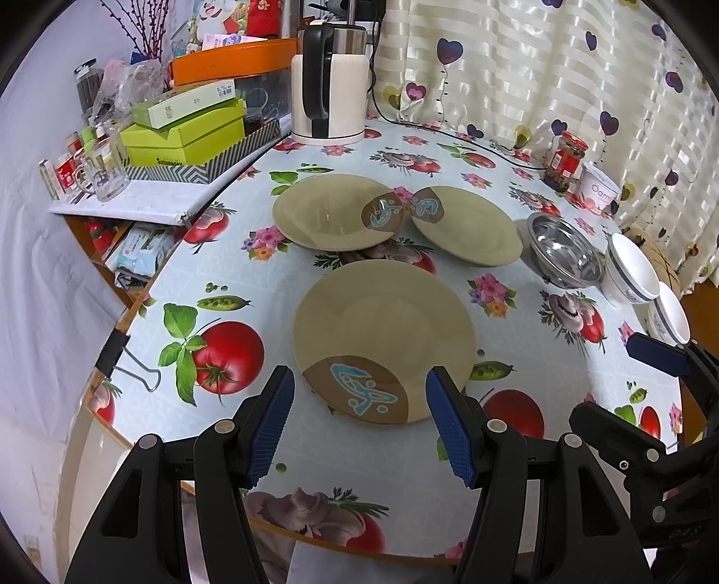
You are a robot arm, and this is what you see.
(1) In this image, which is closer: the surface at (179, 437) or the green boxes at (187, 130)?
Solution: The surface at (179, 437)
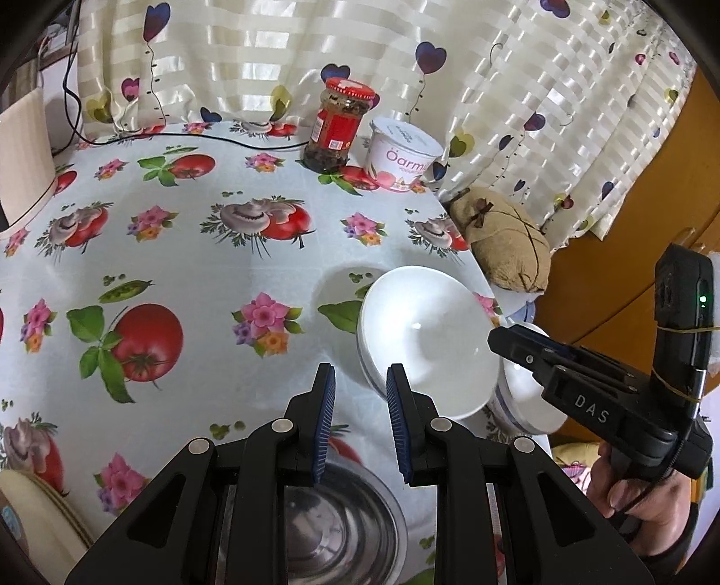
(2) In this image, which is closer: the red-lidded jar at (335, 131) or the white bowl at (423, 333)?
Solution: The white bowl
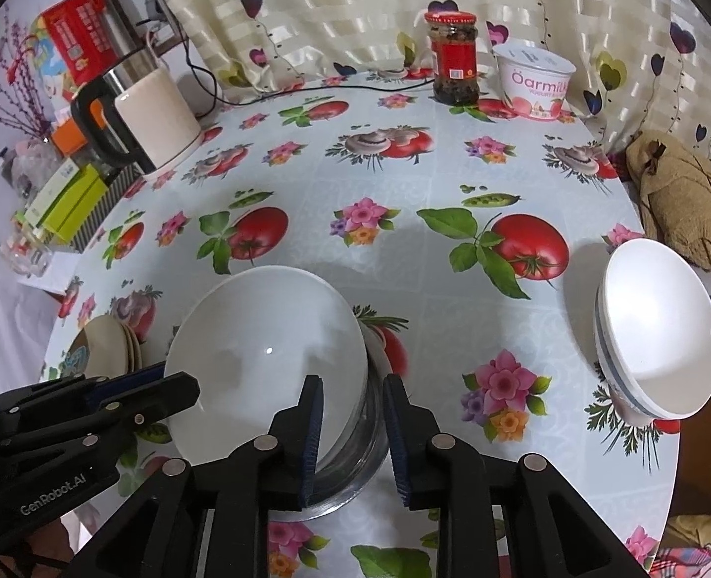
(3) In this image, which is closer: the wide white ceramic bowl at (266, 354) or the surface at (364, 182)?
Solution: The wide white ceramic bowl at (266, 354)
